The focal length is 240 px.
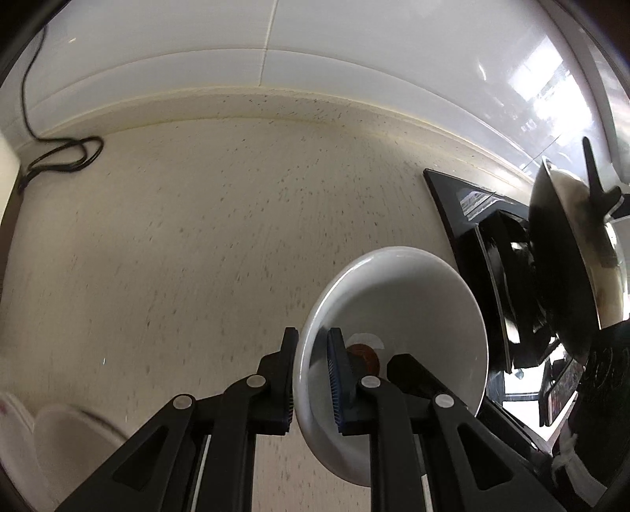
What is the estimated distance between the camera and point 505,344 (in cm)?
21.8

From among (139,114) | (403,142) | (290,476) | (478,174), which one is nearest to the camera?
(290,476)

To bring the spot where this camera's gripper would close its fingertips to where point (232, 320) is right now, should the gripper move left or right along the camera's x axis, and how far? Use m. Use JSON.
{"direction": "left", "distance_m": 0.059}

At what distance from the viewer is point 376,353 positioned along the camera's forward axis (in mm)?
145

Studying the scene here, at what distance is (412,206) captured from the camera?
26.8 cm

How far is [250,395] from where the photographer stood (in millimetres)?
65

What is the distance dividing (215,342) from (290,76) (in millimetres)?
291

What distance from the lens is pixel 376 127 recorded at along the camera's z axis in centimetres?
30.0

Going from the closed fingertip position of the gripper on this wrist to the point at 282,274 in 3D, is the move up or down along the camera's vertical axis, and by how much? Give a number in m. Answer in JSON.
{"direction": "up", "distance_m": 0.032}

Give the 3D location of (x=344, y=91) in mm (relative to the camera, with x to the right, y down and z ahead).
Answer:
(42, -230, 249)

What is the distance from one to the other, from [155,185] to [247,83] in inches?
6.28

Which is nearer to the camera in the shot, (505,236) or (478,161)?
(505,236)

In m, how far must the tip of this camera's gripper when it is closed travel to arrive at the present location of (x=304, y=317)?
0.056

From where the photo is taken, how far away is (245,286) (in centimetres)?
18.3

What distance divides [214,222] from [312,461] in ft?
0.693

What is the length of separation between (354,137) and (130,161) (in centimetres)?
28.0

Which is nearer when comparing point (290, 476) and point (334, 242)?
point (290, 476)

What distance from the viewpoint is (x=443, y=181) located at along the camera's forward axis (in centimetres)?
29.8

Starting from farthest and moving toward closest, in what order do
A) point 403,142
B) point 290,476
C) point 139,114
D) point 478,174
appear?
point 478,174
point 403,142
point 139,114
point 290,476

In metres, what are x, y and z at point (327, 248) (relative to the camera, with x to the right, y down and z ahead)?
(0.013, -0.019, 0.215)

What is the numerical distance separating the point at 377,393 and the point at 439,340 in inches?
3.12

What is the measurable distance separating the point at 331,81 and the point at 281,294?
260 mm

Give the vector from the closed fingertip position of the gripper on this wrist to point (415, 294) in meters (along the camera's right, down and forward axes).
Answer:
(0.059, -0.021, -0.002)

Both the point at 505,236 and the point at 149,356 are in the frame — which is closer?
the point at 149,356

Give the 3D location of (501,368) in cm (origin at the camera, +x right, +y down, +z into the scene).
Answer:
(23.7, 12.2, 21.6)

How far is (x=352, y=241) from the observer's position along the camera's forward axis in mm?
225

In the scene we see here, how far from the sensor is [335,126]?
283 mm
